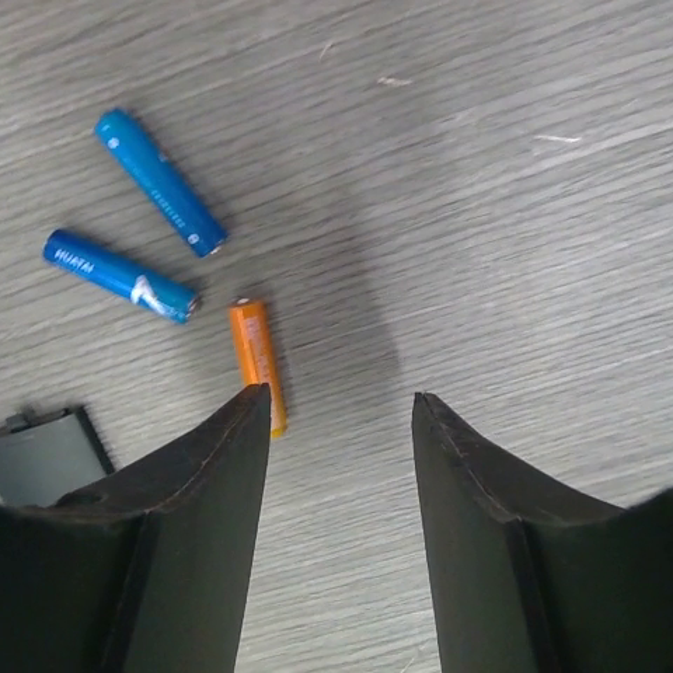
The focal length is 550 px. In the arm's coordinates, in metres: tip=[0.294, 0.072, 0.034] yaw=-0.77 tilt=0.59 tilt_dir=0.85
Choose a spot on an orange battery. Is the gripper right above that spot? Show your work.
Orange battery: at (253, 340)
Going straight down, the gripper lands at: (342, 375)
Gap right in the picture ≈ -0.025 m
Gap up in the picture ≈ 0.014 m
Picture right, in the arm's axes = (cos(yaw), sin(yaw)) = (cos(-0.77), sin(-0.77)) = (0.718, -0.696)
Picture up, in the arm's axes = (-sin(yaw), cos(yaw)) = (0.696, 0.718)
Move = gap right × picture right + gap up × picture up = -0.025 × (0.718, -0.696) + 0.014 × (0.696, 0.718) = (-0.008, 0.027) m
Goal = tip + move = (0.294, 0.072) + (-0.008, 0.027) = (0.286, 0.099) m
Distance to move = √((-0.008)² + 0.027²) = 0.028 m
Lined up (within 0.02 m)? 0.028 ≥ 0.02, so no
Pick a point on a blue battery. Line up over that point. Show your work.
Blue battery: at (118, 132)
Going straight down, the gripper lands at: (342, 375)
Gap right in the picture ≈ -0.058 m
Gap up in the picture ≈ 0.069 m
Picture right, in the arm's axes = (cos(yaw), sin(yaw)) = (cos(-0.77), sin(-0.77)) = (0.718, -0.696)
Picture up, in the arm's axes = (-sin(yaw), cos(yaw)) = (0.696, 0.718)
Move = gap right × picture right + gap up × picture up = -0.058 × (0.718, -0.696) + 0.069 × (0.696, 0.718) = (0.006, 0.090) m
Goal = tip + move = (0.294, 0.072) + (0.006, 0.090) = (0.300, 0.162) m
Distance to move = √(0.006² + 0.090²) = 0.090 m
Lined up already (within 0.02 m)? 0.090 ≥ 0.02, so no
